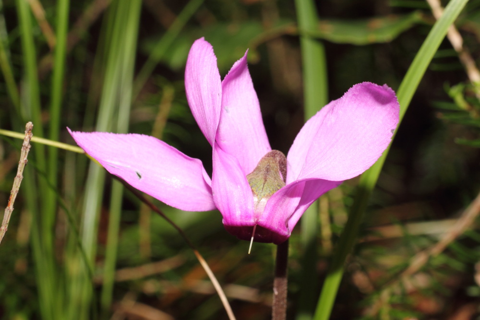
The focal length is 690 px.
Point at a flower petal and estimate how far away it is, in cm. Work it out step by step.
Location: (150, 168)
Opposite edges: (68, 129), (212, 199)
Span in the image = sqrt((212 - 68)^2 + (199 - 129)^2) = 160 px
Real span ≈ 1.9 cm
Depth = focal length * real span / span in the image = 690 * 1.9 / 160 = 8.2 cm
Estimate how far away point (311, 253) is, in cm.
10.2
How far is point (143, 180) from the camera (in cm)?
8.0
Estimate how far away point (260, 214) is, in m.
0.08
